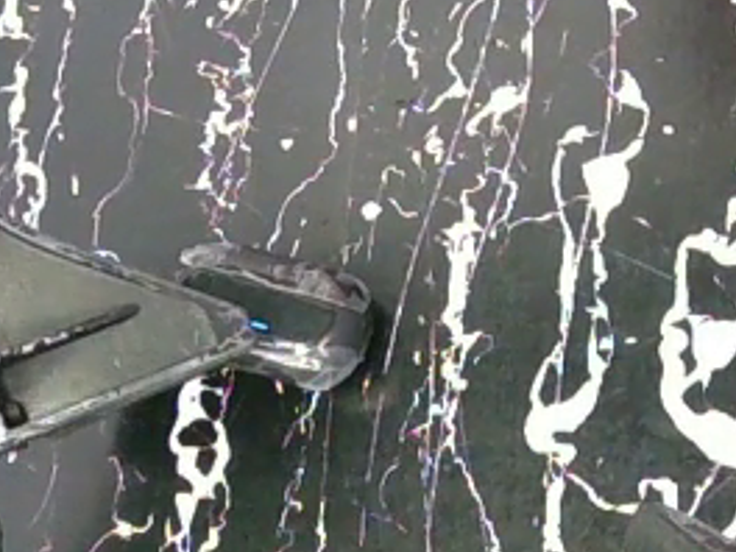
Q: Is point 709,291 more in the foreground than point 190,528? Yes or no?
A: Yes
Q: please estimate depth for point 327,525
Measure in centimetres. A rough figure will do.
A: Somewhere near 34cm.
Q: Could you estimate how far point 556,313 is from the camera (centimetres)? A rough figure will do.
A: Roughly 33cm.
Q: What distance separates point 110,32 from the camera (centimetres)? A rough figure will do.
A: Around 47cm.
